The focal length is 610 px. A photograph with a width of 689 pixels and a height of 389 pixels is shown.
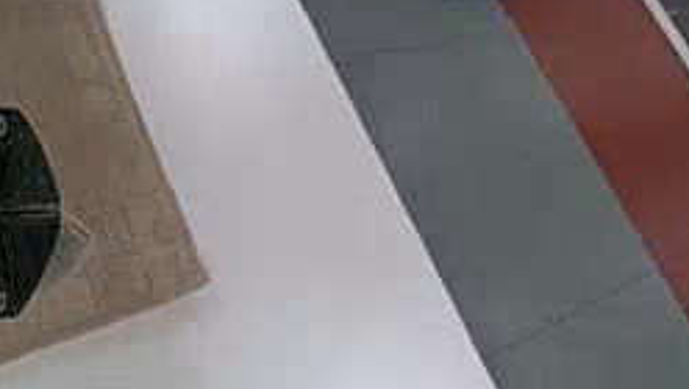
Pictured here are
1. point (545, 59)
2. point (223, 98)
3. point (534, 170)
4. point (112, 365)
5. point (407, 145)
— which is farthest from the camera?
point (545, 59)

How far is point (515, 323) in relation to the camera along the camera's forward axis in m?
1.54

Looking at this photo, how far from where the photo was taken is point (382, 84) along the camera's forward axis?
5.491 ft

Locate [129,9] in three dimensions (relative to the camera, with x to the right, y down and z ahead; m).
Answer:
(-0.141, -0.121, 0.381)

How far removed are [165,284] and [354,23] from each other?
4.958 feet

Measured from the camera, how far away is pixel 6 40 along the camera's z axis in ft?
1.08

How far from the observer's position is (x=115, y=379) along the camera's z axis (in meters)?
0.28

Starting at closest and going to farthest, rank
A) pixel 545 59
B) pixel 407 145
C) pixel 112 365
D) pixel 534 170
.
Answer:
1. pixel 112 365
2. pixel 407 145
3. pixel 534 170
4. pixel 545 59

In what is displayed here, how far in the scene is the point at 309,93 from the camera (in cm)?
42.4

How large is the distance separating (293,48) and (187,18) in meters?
0.08

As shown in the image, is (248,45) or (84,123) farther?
(248,45)

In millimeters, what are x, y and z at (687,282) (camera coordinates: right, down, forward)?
(1022, 266, 1960)

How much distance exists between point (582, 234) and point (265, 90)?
5.212 ft

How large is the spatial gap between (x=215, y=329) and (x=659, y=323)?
1.79 meters

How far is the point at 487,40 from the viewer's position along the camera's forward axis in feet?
6.54

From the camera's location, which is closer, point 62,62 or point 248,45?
point 62,62

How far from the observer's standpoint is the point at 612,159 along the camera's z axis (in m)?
2.04

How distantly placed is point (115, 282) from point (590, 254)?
169.7cm

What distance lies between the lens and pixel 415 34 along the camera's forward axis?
1.83 meters

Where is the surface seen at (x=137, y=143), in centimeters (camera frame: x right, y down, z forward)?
(-12.2, -3.0, 34.3)

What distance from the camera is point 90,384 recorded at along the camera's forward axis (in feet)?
0.91

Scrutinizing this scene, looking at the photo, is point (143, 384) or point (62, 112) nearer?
point (143, 384)

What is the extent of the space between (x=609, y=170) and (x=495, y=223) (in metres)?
0.57
